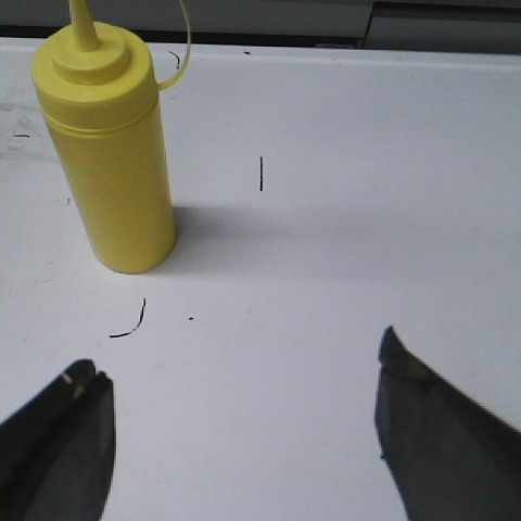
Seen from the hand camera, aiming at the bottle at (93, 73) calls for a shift up.
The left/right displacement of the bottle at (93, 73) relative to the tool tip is 70 millimetres to the left.
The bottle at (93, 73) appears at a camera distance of 256 millimetres.
